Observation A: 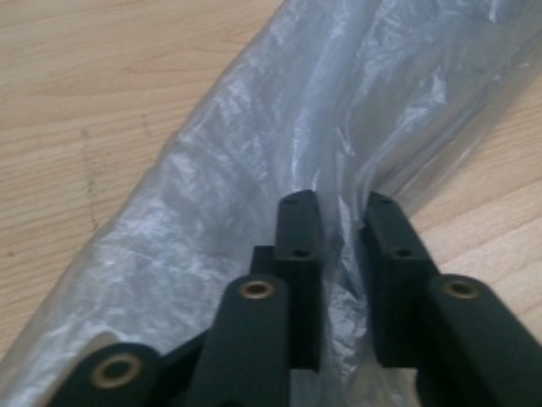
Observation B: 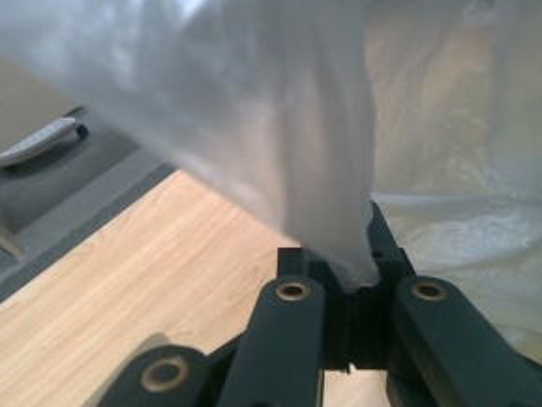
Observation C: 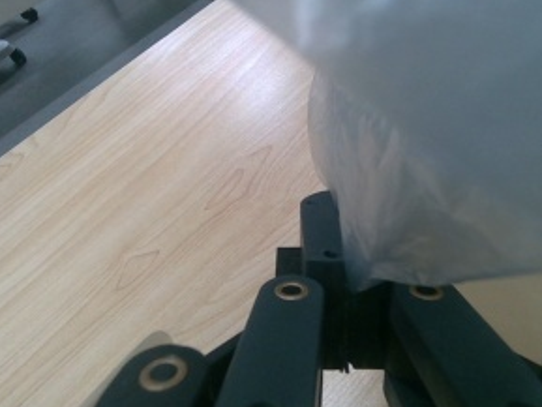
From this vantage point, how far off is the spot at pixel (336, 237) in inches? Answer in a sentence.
Looking through the camera, the spot at pixel (336, 237) is about 3.5 inches away.
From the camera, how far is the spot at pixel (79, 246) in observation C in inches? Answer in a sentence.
From where the picture was taken, the spot at pixel (79, 246) in observation C is about 10.4 inches away.
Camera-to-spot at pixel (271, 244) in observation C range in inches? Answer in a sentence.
Seen from the camera, the spot at pixel (271, 244) in observation C lies at a depth of 9.1 inches.
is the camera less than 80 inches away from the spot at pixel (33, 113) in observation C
Yes
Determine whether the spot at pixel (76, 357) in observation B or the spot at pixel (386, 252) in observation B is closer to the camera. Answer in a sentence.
Out of the spot at pixel (76, 357) in observation B and the spot at pixel (386, 252) in observation B, closest to the camera is the spot at pixel (386, 252) in observation B.
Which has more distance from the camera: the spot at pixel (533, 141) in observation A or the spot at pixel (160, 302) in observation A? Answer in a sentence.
Of the pair the spot at pixel (160, 302) in observation A and the spot at pixel (533, 141) in observation A, the one farther out is the spot at pixel (533, 141) in observation A.
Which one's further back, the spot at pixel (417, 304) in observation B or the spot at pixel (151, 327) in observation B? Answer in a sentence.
Between the spot at pixel (417, 304) in observation B and the spot at pixel (151, 327) in observation B, the one lying at greater depth is the spot at pixel (151, 327) in observation B.
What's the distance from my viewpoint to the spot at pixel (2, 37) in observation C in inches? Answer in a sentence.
Looking through the camera, the spot at pixel (2, 37) in observation C is about 71.0 inches away.
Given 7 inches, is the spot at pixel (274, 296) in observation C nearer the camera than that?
Yes
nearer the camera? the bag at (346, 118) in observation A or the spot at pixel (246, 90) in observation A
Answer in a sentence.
In the depth comparison of the bag at (346, 118) in observation A and the spot at pixel (246, 90) in observation A, the closer one is the bag at (346, 118) in observation A.
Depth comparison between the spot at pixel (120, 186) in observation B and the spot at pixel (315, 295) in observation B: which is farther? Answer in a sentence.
Of the spot at pixel (120, 186) in observation B and the spot at pixel (315, 295) in observation B, the one farther from the camera is the spot at pixel (120, 186) in observation B.
